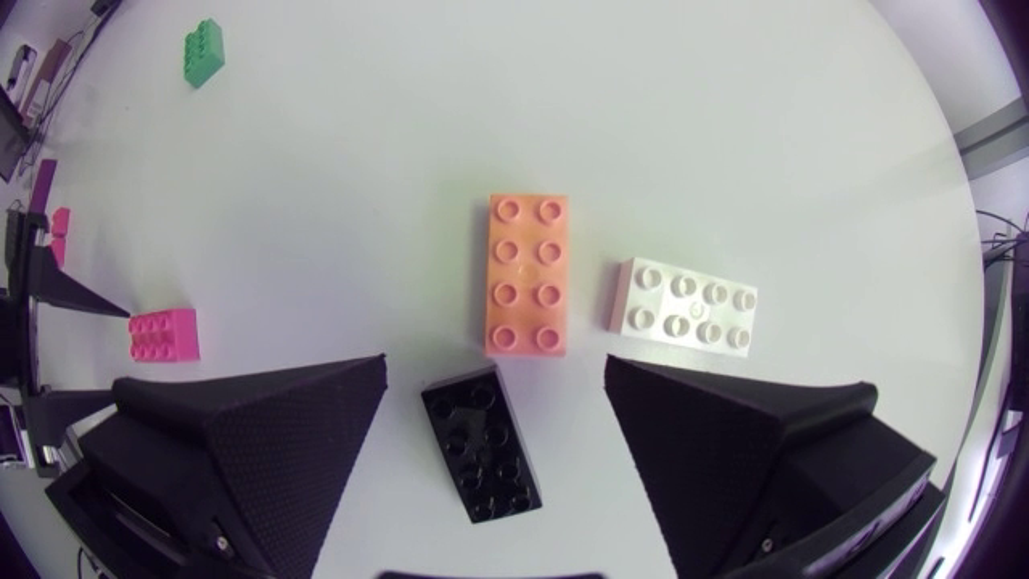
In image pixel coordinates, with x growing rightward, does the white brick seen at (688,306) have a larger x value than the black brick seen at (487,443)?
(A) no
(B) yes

B

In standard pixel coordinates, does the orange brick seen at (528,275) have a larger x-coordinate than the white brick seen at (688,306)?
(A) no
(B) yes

A

